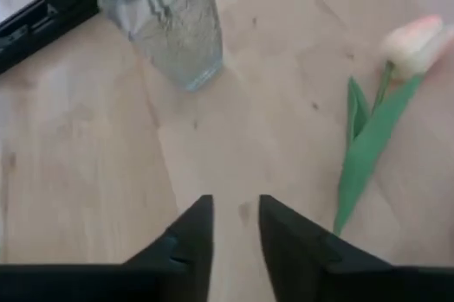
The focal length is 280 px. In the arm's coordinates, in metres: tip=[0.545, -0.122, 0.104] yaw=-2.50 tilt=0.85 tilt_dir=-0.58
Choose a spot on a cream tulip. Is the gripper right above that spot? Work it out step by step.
Cream tulip: at (415, 46)
Where the gripper would land: (278, 238)
Gap right in the picture ≈ 0.108 m
Gap up in the picture ≈ 0.120 m
Picture right, in the arm's axes = (cos(yaw), sin(yaw)) = (cos(-2.50), sin(-2.50)) = (-0.801, -0.598)
Picture up, in the arm's axes = (-sin(yaw), cos(yaw)) = (0.598, -0.801)
Move = gap right · picture right + gap up · picture up = 0.108 · (-0.801, -0.598) + 0.120 · (0.598, -0.801) = (-0.015, -0.161) m
New position = tip + move = (0.545, -0.122) + (-0.015, -0.161) = (0.530, -0.283) m
Length of the move = √((-0.015)² + (-0.161)²) = 0.162 m
Lined up (within 0.02 m)? 0.162 ≥ 0.02, so no
